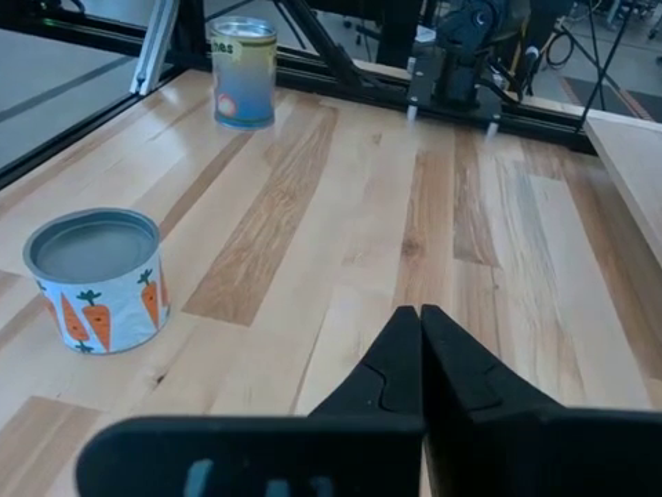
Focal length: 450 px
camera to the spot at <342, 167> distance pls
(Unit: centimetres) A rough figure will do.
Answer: 47 cm.
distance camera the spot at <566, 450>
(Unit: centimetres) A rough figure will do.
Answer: 4 cm.
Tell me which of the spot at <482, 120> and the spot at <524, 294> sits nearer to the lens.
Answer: The spot at <524, 294>.
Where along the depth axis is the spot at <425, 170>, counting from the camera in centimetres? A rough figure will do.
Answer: 49 cm.
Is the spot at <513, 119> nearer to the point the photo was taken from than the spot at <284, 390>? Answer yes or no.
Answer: No.
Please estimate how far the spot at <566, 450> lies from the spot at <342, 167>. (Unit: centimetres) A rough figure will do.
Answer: 45 cm.
